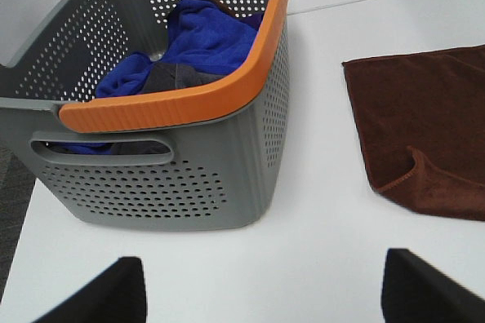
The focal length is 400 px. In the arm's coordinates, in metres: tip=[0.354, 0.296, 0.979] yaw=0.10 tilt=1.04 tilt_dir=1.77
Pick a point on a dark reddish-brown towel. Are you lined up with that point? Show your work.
Dark reddish-brown towel: pixel (438, 115)
Where the gripper would land if it went straight down: below the picture
Offset right in the picture ≈ 0.184 m
Offset up in the picture ≈ 0.313 m
Picture right, in the arm's axes = (cos(yaw), sin(yaw)) = (cos(0.10), sin(0.10)) = (0.995, 0.100)
Picture up, in the arm's axes = (-sin(yaw), cos(yaw)) = (-0.100, 0.995)
Move = offset right × picture right + offset up × picture up = 0.184 × (0.995, 0.100) + 0.313 × (-0.100, 0.995) = (0.152, 0.330) m
New position = tip + move = (0.354, 0.296) + (0.152, 0.330) = (0.506, 0.626) m
Distance to move = √(0.152² + 0.330²) = 0.363 m
Lined up (within 0.02 m)? 0.363 ≥ 0.02, so no
